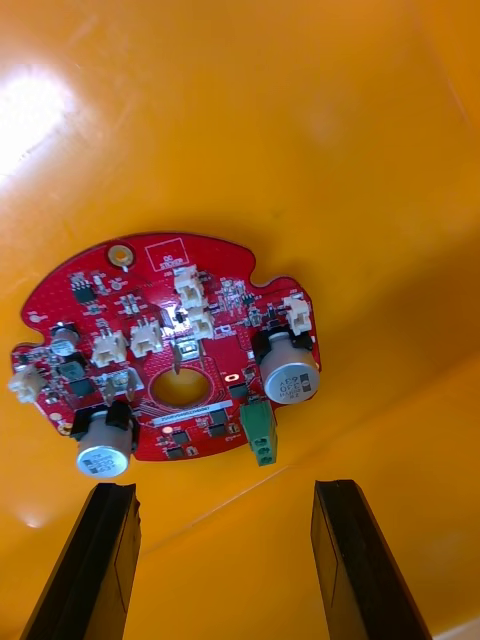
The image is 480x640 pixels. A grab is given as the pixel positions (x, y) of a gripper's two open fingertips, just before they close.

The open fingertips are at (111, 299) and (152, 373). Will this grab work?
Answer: Yes

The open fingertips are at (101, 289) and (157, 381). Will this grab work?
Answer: Yes

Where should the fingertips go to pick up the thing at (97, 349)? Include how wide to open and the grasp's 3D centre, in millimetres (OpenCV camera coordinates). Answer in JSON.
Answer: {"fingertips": [[108, 299], [149, 374]], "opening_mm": 29, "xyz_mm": [-28, 8, 111]}

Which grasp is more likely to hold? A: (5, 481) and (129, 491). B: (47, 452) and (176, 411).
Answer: B

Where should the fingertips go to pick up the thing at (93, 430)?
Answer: [[37, 423], [173, 438]]

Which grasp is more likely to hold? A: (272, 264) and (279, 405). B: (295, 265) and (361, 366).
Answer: A

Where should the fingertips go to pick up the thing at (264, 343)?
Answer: [[200, 383], [379, 315]]

